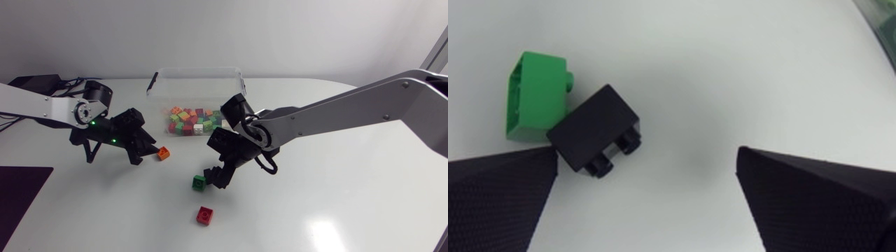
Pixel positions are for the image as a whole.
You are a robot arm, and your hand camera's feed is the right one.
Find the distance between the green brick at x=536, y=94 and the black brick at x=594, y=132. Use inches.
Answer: roughly 1.1 inches
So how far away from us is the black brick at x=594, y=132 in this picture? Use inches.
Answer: 4.6 inches from the camera.
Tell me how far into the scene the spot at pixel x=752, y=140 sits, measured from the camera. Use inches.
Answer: Approximately 6.0 inches.
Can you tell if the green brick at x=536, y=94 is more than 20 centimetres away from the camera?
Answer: nope
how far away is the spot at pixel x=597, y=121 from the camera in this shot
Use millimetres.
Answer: Its depth is about 117 millimetres.
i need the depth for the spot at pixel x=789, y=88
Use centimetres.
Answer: The spot at pixel x=789, y=88 sits about 16.0 centimetres away.
